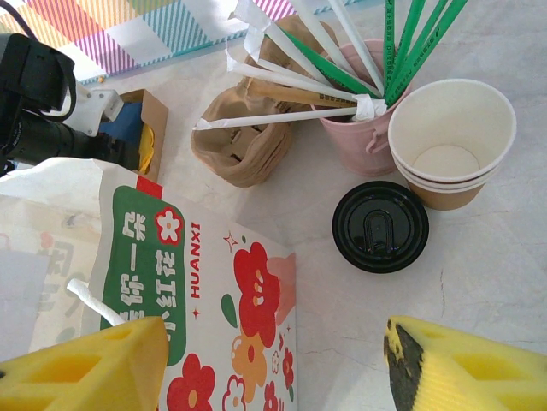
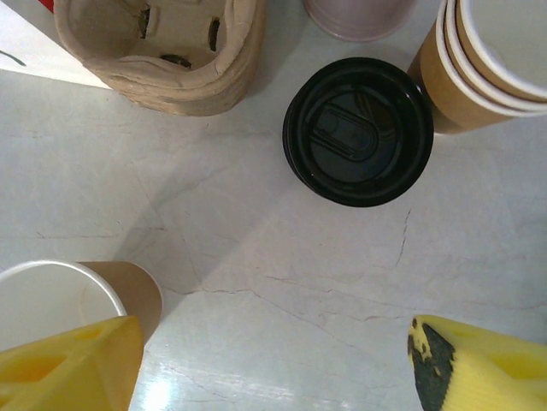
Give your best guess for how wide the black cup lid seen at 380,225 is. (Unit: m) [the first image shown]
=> 0.091 meters
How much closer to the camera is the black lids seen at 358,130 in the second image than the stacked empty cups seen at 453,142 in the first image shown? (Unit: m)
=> 0.104 meters
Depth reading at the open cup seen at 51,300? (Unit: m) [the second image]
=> 0.222 meters
